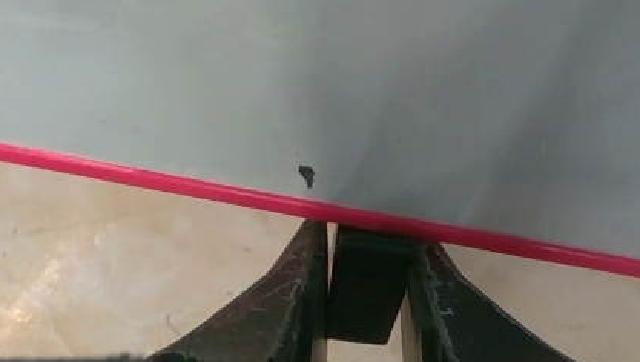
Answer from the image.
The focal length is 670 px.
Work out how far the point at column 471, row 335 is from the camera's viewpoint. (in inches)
Close to 3.2 inches.
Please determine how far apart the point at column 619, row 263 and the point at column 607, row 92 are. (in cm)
~4.4 centimeters
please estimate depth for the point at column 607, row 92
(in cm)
It's roughly 14.5 centimeters from the lens.
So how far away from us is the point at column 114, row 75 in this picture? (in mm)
164 millimeters from the camera.
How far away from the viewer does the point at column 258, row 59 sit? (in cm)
I'd say 15.6 centimeters.
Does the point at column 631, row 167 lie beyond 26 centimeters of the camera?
no
